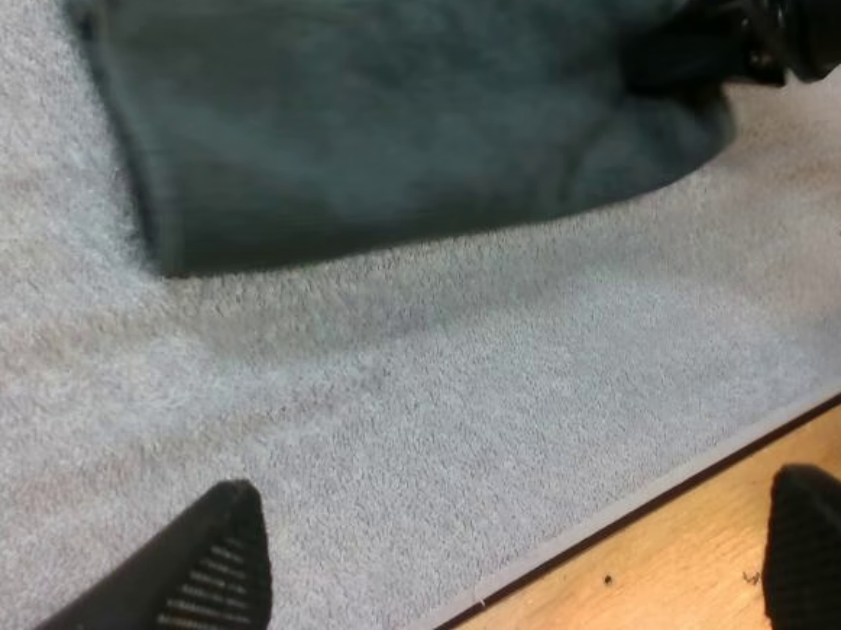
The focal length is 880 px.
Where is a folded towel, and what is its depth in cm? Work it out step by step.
Position in the image: (392, 96)
Edge pixels: (108, 121), (693, 86)
Size in the image = √((693 - 108)² + (121 - 86)²) = 586 px
Real size ≈ 27.9 cm
Depth = focal length · real size / size in the image = 880 · 27.9 / 586 = 41.9 cm
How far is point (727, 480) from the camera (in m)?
0.437
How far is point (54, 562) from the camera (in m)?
0.283
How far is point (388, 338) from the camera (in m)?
0.368
